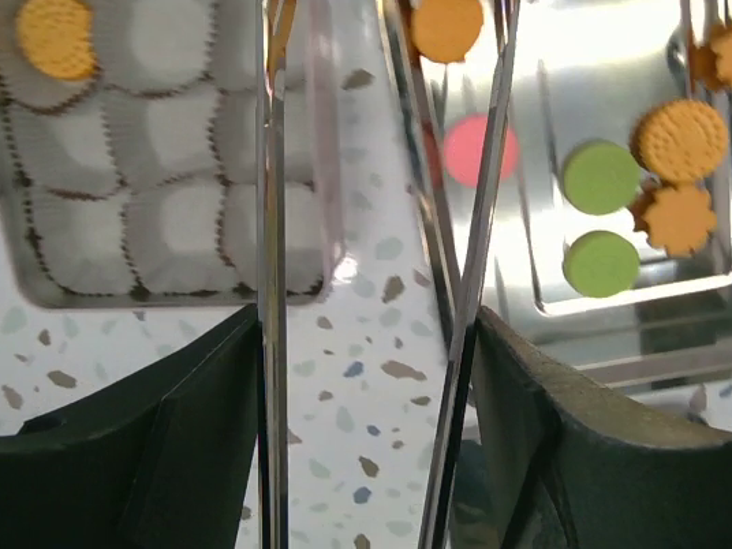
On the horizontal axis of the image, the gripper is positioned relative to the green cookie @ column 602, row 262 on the left.
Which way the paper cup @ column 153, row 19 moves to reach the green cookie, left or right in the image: right.
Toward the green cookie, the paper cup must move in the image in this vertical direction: down.
